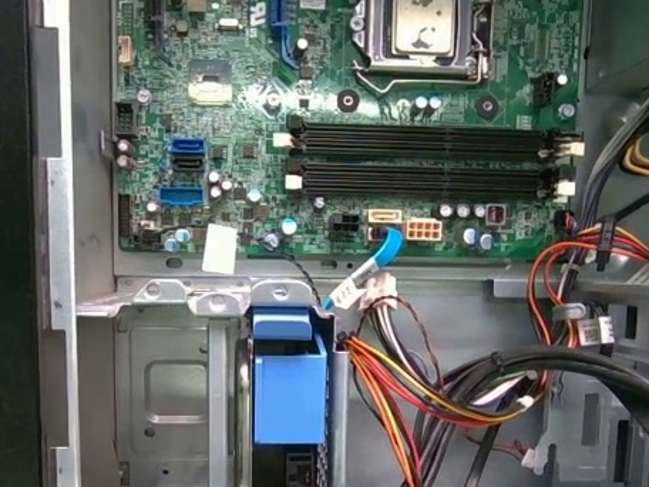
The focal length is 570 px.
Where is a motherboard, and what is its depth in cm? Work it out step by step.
Position in the image: (308, 113)
Edge pixels: (116, 113), (574, 119)
Size in the image = sqrt((574 - 116)^2 + (119 - 113)^2) = 458 px
True size ≈ 24.6 cm
Depth = focal length * true size / size in the image = 570 * 24.6 / 458 = 30.6 cm
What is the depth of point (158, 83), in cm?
29.0
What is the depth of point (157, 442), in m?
0.323
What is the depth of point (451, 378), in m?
0.282
